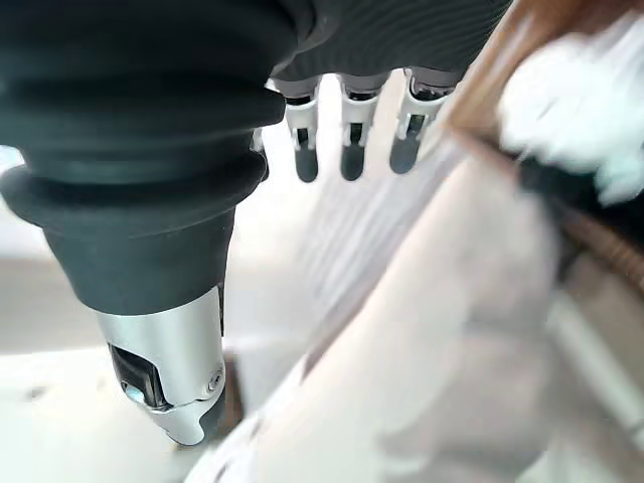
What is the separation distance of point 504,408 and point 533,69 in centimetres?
35.9

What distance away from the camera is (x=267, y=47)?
5.8 centimetres

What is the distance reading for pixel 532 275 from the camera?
0.346 m

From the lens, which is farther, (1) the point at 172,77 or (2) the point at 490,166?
(2) the point at 490,166

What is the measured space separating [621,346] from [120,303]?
0.432m

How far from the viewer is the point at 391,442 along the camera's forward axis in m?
0.321

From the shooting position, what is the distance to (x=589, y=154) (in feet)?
1.019

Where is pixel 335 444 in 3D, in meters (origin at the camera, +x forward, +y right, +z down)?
(0.386, 0.033, 0.229)

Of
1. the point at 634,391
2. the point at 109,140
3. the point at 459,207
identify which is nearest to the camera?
the point at 109,140

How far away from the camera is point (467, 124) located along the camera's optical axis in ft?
1.615

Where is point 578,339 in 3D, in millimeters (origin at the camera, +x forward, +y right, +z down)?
(326, 279, 86)

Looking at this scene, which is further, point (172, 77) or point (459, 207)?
point (459, 207)

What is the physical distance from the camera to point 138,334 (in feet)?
0.228

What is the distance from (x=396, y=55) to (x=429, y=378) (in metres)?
0.307

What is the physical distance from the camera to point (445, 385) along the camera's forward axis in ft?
1.006

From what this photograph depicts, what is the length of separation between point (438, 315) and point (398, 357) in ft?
0.207

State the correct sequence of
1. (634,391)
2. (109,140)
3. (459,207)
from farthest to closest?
(459,207) → (634,391) → (109,140)

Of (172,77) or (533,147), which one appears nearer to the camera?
(172,77)

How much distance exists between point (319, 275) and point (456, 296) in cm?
86.5

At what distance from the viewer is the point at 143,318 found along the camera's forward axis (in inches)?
2.67

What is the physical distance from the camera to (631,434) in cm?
27.7

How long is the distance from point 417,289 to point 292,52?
1.144ft

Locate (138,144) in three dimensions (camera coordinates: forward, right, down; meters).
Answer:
(0.049, -0.027, -0.018)
